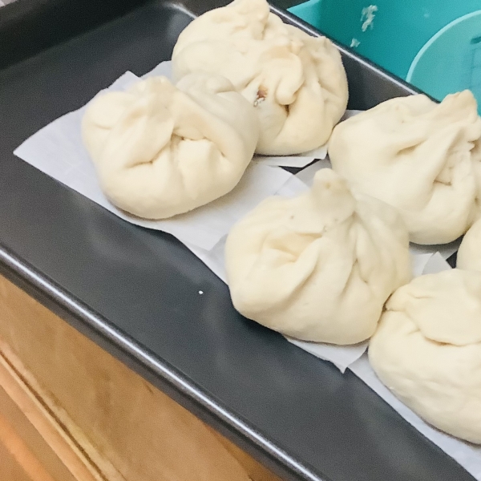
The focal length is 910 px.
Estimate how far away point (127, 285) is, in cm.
42.0
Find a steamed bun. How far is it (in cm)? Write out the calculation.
Location: (318, 262)
Edge pixels: (228, 276), (406, 248)
Apparent size = √((406 − 228)² + (276 − 248)²) = 180 px
True size ≈ 8.0 cm
Distance = focal length × true size / apparent size = 910 × 8.0 / 180 = 40.4 cm
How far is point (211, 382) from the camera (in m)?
0.393
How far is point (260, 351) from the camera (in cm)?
41.0
